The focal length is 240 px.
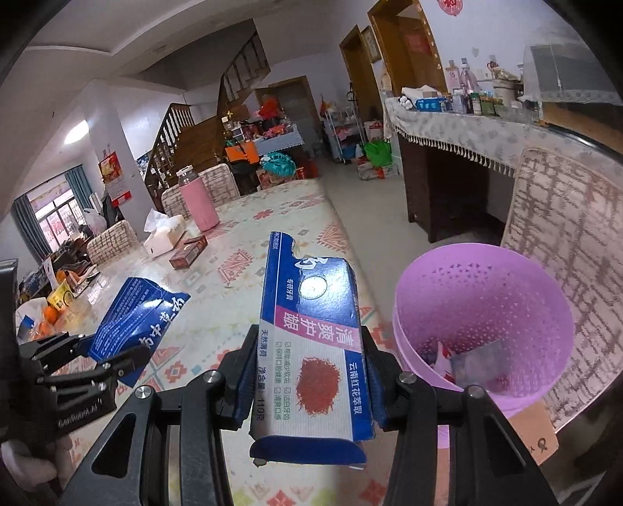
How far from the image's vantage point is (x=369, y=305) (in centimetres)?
25.2

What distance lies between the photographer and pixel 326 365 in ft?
0.30

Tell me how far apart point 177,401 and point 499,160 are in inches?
40.15

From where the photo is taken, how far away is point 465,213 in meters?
1.38

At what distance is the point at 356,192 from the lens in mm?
2580

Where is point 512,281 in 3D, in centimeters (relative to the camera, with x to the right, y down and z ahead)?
(26.4, 1.7, 22.3)

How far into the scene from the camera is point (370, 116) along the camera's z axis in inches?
122.70

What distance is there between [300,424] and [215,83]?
5.72 meters

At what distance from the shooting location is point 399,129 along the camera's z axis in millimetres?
1299

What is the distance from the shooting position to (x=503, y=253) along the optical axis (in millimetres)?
225

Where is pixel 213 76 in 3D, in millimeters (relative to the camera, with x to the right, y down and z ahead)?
(-1998, -4101, 3552)

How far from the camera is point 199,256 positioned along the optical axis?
492 mm

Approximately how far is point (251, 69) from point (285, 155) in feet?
9.98

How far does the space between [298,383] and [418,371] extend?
12.5 centimetres

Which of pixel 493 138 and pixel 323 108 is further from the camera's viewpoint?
pixel 323 108

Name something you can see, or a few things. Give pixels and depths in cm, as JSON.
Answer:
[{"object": "basket", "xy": [483, 311], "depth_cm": 26.6}, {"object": "blue carton", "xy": [312, 350], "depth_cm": 9.5}]

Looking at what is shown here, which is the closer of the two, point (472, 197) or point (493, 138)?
point (493, 138)

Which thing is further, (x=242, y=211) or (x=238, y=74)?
(x=238, y=74)
